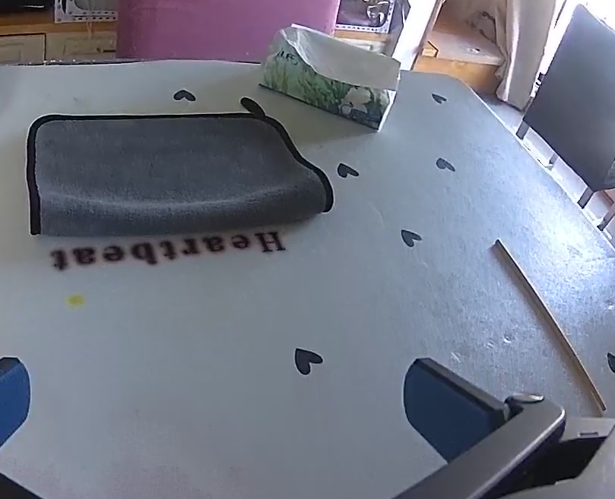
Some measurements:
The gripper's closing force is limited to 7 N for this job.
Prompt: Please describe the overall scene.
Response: A pale table with a printed pattern and lettering holds a cloth, a tissue pack and a thin stick. Parts of a gripper are visible at the lower edge of the view. Chairs and a curtain can be seen in the background.

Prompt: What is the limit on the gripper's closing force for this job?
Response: The limit is 7 N.

Prompt: So how far away from us is pixel x=175, y=282 in this picture?
Response: 48.0 centimetres

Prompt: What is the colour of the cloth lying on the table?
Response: The cloth is grey with a black border.

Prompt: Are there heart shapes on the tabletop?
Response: Yes, there are.

Prompt: Check if the folded towel at x=169, y=175 is closer to camera than the spot at x=219, y=323. Yes or no?
Response: no

Prompt: the depth at pixel x=26, y=443?
Response: 34.1 centimetres

